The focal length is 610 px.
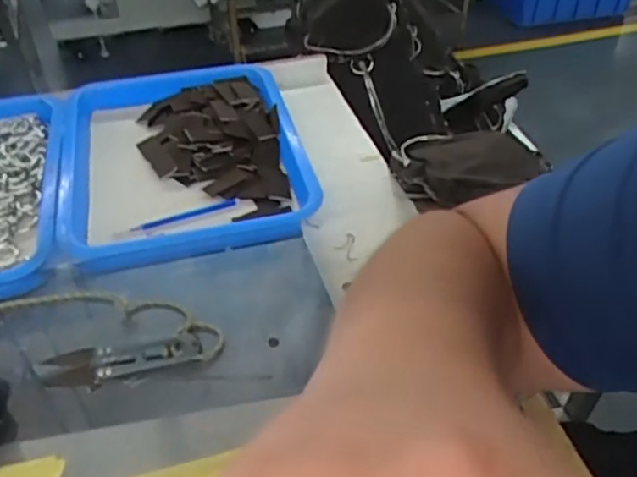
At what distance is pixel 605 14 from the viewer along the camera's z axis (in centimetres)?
248.5

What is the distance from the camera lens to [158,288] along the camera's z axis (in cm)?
46.1

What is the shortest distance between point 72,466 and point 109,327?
0.103 metres

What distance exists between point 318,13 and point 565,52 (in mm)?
1604

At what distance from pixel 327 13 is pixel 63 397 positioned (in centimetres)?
53.5

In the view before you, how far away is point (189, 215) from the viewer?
541 mm

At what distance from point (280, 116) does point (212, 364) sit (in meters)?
0.300

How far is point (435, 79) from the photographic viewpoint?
0.810 metres

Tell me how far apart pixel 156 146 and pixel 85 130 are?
8.6cm

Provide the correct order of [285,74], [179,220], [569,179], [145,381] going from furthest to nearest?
[285,74]
[179,220]
[145,381]
[569,179]

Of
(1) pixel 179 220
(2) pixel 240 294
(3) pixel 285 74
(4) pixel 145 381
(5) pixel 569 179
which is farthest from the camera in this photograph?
(3) pixel 285 74

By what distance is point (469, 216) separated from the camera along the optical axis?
0.372 meters

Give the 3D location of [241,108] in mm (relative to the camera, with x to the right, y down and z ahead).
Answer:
(-80, -137, 643)

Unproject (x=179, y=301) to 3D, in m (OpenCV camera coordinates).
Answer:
(-0.103, 0.047, 0.453)

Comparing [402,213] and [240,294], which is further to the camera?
[402,213]

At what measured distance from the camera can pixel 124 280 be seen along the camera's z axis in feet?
1.534

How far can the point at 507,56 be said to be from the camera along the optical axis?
217.0 centimetres

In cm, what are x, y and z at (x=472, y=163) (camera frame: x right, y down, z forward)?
(13.6, -6.7, 54.3)

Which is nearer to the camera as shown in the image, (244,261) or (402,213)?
(244,261)

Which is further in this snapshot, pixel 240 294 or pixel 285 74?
pixel 285 74

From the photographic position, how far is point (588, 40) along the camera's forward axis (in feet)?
7.125

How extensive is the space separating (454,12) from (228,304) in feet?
6.598

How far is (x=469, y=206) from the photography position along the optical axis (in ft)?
1.267
